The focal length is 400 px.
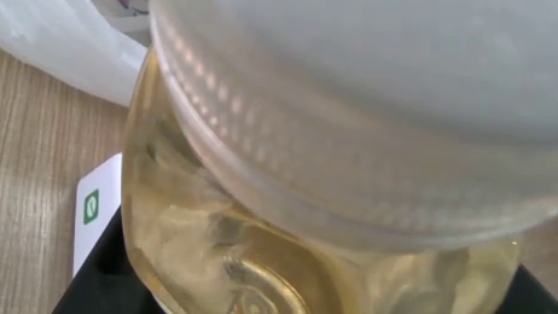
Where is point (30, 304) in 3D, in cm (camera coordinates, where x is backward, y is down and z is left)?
(-17.3, 6.9, 11.6)

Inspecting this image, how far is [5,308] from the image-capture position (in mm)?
164

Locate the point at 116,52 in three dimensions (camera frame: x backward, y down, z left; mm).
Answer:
(-218, -59, 92)

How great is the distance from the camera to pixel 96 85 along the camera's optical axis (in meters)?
0.244

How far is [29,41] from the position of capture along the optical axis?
0.222 meters

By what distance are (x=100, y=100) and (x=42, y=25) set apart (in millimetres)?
60

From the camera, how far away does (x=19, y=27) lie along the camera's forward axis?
0.708ft

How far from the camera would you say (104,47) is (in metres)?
0.216

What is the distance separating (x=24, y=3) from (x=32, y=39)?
0.86 inches

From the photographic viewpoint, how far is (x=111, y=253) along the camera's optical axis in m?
0.084

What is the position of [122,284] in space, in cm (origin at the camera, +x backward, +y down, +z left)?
(-7.7, 2.6, 3.2)

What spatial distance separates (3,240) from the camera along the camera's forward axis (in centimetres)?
17.7

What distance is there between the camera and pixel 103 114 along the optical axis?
259 millimetres

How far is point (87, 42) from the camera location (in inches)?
8.50

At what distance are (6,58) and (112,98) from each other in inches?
2.55
